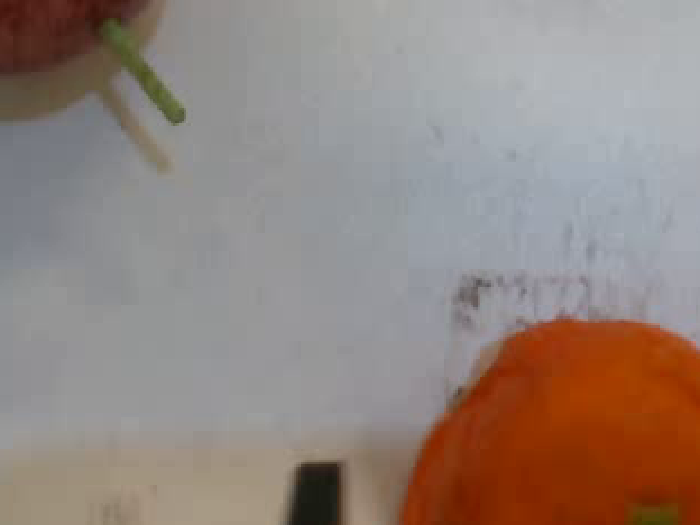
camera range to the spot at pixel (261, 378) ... 0.236 m
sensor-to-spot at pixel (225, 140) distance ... 0.238 m
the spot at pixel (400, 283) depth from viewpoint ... 0.237 m
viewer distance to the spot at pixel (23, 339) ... 0.237 m
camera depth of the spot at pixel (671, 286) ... 0.236 m
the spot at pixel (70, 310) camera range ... 0.237 m
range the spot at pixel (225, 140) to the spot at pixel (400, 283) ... 0.040 m
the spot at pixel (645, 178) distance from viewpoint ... 0.237 m
